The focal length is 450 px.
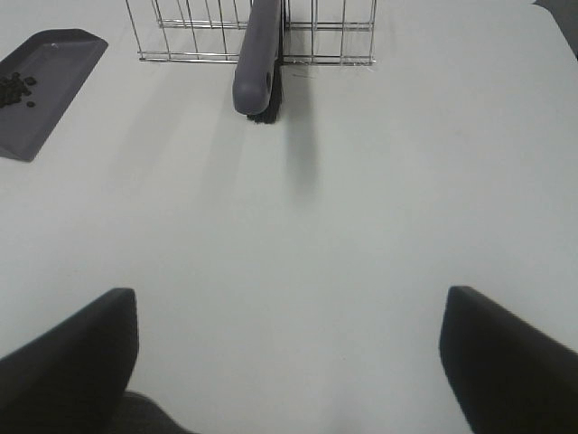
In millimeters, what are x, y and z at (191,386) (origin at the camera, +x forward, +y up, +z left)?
(329, -134, 70)

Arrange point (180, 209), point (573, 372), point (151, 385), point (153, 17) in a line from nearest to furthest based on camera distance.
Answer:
point (573, 372), point (151, 385), point (180, 209), point (153, 17)

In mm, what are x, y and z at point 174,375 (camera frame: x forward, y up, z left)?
(334, -128, 84)

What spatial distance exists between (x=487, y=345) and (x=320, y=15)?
0.624 m

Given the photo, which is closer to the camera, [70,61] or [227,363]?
[227,363]

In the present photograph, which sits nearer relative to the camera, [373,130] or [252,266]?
[252,266]

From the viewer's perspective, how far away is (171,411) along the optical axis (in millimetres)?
319

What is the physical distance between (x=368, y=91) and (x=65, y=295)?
15.08 inches

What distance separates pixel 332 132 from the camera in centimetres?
49.4

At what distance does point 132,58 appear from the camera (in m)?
0.588

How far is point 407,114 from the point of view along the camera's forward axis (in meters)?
0.511

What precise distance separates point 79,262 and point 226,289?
0.434 ft

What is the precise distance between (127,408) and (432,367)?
0.218 metres

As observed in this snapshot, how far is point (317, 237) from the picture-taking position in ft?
1.335

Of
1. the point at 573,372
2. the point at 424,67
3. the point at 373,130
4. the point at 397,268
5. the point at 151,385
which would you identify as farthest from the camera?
the point at 424,67

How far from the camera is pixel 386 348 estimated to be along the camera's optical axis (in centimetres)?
34.3

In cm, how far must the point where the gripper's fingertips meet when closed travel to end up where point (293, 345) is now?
23.9

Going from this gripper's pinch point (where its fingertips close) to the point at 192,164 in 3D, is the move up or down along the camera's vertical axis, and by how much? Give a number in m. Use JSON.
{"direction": "up", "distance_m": 0.070}

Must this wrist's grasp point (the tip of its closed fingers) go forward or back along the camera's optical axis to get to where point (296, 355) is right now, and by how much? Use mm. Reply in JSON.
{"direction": "forward", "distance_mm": 221}

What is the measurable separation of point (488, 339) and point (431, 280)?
0.293 meters

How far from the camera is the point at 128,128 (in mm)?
503

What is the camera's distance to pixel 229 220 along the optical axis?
1.381 feet

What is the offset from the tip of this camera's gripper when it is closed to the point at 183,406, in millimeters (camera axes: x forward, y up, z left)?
(201, -113, 75)

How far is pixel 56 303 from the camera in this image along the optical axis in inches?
14.66

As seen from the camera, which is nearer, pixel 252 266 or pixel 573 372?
pixel 573 372

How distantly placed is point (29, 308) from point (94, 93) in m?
0.277

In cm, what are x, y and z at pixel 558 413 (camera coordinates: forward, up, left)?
(7.4, -3.5, -4.4)
